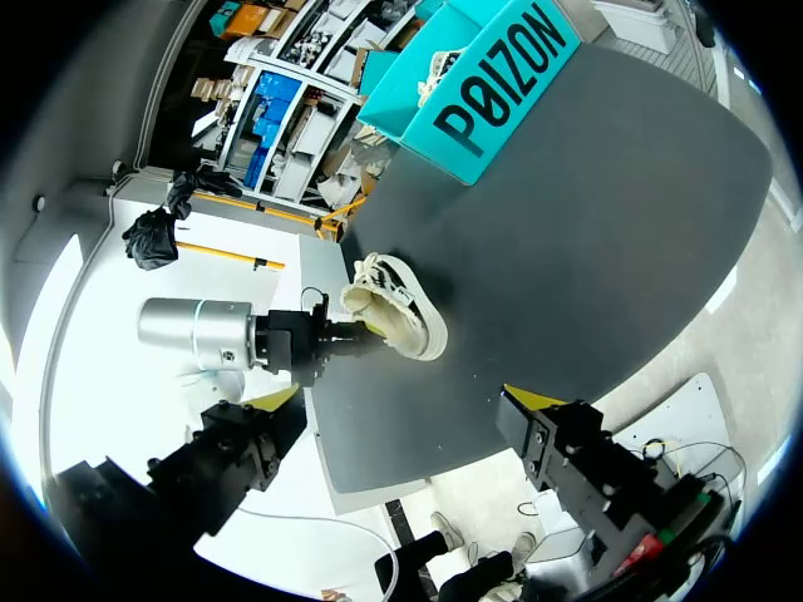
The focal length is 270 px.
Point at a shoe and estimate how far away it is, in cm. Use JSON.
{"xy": [385, 297], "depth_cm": 39.5}
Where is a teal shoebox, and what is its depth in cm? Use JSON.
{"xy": [483, 118], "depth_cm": 31.1}
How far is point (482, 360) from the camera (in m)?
0.343
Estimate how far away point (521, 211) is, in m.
0.326
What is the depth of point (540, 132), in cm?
30.2
